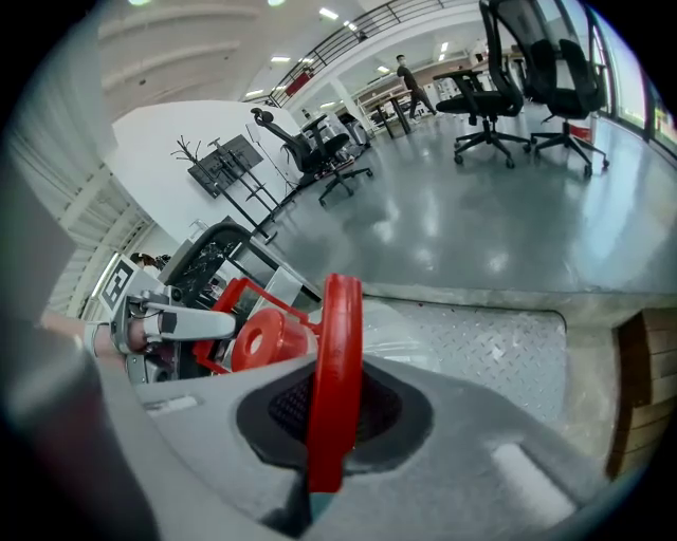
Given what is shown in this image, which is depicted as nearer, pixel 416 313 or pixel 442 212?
pixel 416 313

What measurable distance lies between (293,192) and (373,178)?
247.0 centimetres

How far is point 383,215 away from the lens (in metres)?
0.948

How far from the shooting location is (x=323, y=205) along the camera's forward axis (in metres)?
1.681

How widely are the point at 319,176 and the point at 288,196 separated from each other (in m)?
0.798

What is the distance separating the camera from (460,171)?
81.6 cm

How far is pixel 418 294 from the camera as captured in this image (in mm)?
583

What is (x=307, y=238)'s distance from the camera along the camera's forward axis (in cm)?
134.0

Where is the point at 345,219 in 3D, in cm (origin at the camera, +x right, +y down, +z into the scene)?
(2.8, -39.5, 118.4)

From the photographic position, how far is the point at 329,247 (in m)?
1.042

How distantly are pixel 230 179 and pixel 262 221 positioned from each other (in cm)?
98.0

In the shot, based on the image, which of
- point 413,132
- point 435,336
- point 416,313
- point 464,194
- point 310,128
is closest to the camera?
point 435,336

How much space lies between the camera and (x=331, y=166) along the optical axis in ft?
4.918

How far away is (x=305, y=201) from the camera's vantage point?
2.347 metres

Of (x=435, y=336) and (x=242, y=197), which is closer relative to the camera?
(x=435, y=336)

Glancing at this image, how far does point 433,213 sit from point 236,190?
3120 mm

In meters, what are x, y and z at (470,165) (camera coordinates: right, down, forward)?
(0.887, -0.732, 0.805)
